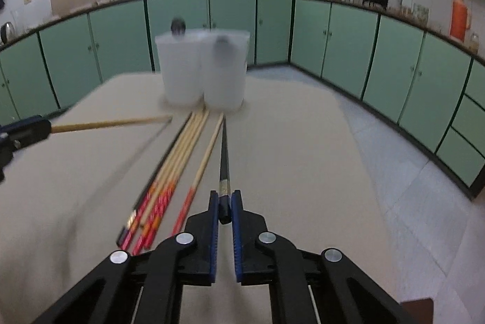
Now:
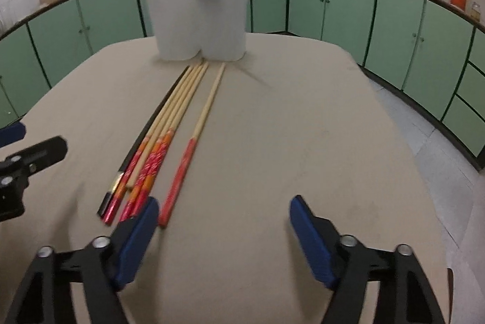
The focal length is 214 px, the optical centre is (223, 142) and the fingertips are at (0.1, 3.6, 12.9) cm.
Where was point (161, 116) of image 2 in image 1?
[168, 162]
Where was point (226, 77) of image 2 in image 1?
[224, 127]
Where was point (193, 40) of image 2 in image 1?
[196, 88]
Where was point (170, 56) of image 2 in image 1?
[175, 99]
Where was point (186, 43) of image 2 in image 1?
[190, 89]
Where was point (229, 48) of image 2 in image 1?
[228, 99]
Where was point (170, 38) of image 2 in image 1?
[175, 83]
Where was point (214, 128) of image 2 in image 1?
[210, 178]
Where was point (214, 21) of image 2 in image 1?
[217, 74]
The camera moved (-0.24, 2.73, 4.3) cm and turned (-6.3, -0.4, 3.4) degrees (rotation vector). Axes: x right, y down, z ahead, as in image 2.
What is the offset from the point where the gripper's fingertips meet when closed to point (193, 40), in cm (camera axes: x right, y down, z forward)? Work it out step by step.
Match in image 1: (196, 88)
Lens distortion: too large to triangulate
Estimated depth: about 29.5 cm
Right of the camera: about -4.6 cm
Down from the camera: about -15.3 cm
From the fingertips = (right, down, depth) - fingertips = (-4.6, -15.3, 29.5) - (0.1, 3.6, 12.9) = (-4.7, -18.9, 16.6) cm
Between the fingers? no
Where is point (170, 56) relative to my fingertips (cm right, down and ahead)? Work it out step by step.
Match in image 1: (175, 99)
Lens distortion: too large to triangulate
Estimated depth: about 31.2 cm
Right of the camera: about -8.5 cm
Down from the camera: about -13.5 cm
From the fingertips = (right, down, depth) - fingertips = (-8.5, -13.5, 31.2) - (0.1, 3.6, 12.9) = (-8.6, -17.1, 18.3) cm
Between the fingers? no
